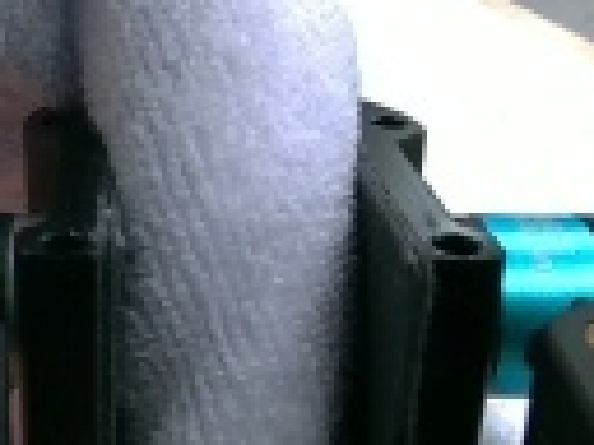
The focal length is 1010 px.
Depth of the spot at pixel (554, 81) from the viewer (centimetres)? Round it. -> Around 66 centimetres
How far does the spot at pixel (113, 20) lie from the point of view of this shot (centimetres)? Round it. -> Around 8 centimetres
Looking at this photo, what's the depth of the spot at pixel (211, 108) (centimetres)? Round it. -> Around 8 centimetres
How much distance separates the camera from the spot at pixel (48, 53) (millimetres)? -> Around 86 millimetres
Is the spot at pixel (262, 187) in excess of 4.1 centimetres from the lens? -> Yes
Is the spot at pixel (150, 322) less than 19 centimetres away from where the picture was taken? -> Yes
